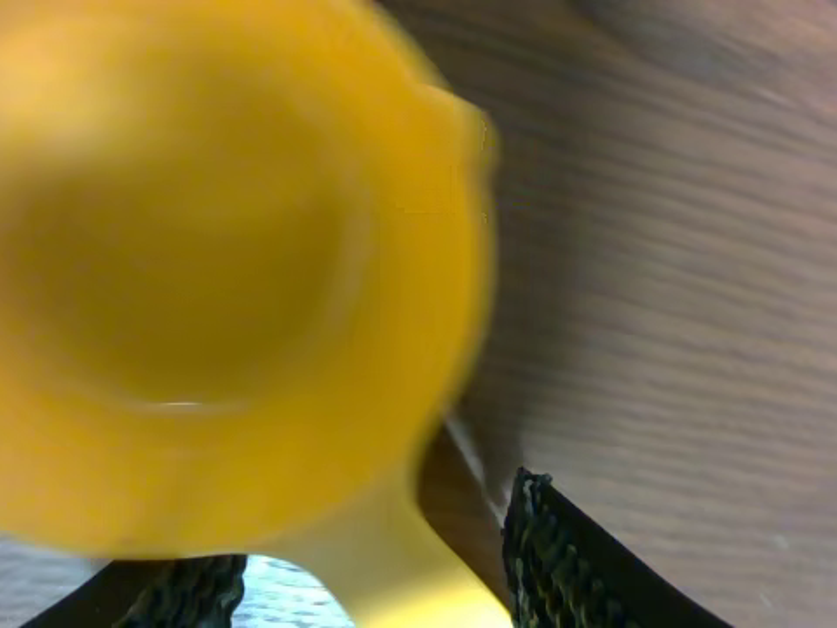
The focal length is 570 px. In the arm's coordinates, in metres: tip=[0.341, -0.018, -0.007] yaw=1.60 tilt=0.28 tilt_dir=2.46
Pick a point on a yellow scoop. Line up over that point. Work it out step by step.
Yellow scoop: at (150, 232)
Where the gripper would land: (362, 496)
Gap right in the picture ≈ -0.032 m
Gap up in the picture ≈ 0.047 m
Picture right, in the arm's axes = (cos(yaw), sin(yaw)) = (cos(1.60), sin(1.60)) = (-0.029, 1.000)
Picture up, in the arm's axes = (-sin(yaw), cos(yaw)) = (-1.000, -0.029)
Move = gap right × picture right + gap up × picture up = -0.032 × (-0.029, 1.000) + 0.047 × (-1.000, -0.029) = (-0.046, -0.033) m
Target = tip + move = (0.341, -0.018) + (-0.046, -0.033) = (0.295, -0.051) m
Length of the move = √((-0.046)² + (-0.033)²) = 0.057 m
Lined up already (within 0.02 m)? 0.057 ≥ 0.02, so no
